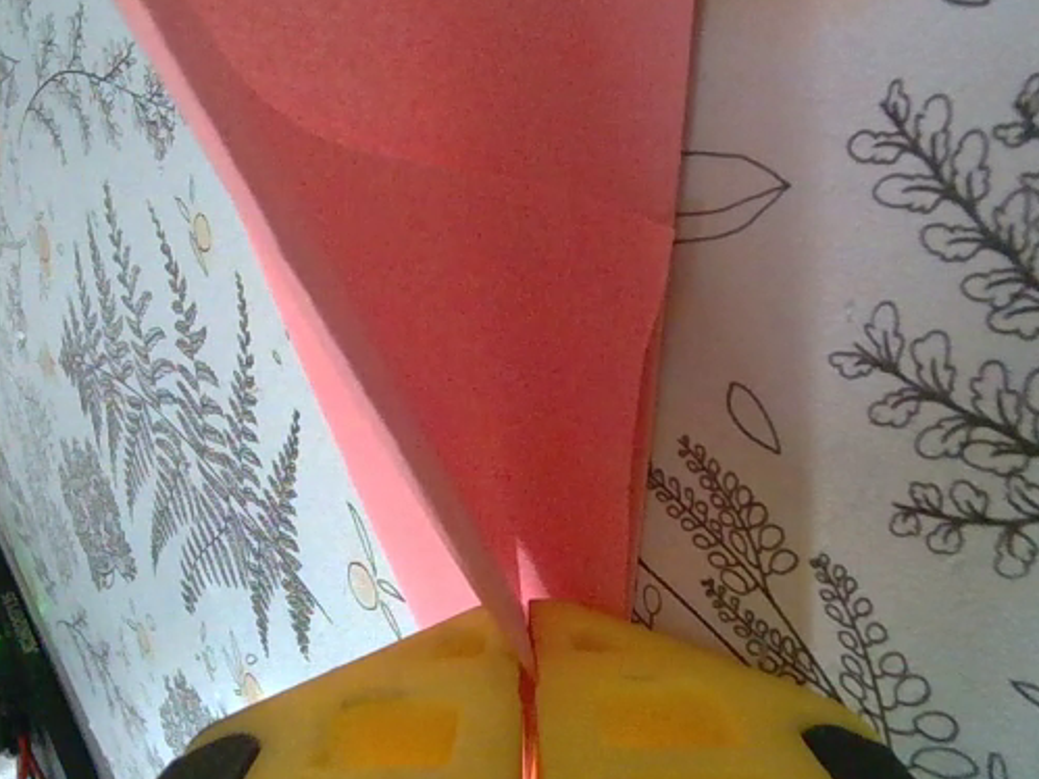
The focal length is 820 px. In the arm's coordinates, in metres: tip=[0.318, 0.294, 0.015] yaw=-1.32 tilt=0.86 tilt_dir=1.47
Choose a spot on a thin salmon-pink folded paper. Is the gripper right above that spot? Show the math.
Thin salmon-pink folded paper: at (475, 144)
Spot straight below the gripper: (558, 626)
Offset right in the picture: about -0.001 m
Offset up in the picture: about 0.055 m
Picture right, in the arm's axes = (cos(yaw), sin(yaw)) = (cos(-1.32), sin(-1.32)) = (0.248, -0.969)
Picture up, in the arm's axes = (-sin(yaw), cos(yaw)) = (0.969, 0.248)
Move = offset right * picture right + offset up * picture up = -0.001 * (0.248, -0.969) + 0.055 * (0.969, 0.248) = (0.053, 0.015) m
Goal = tip + move = (0.318, 0.294) + (0.053, 0.015) = (0.371, 0.309) m
Distance to move = sqrt(0.053^2 + 0.015^2) = 0.055 m
Lined up (within 0.02 m)? 0.055 >= 0.02, so no
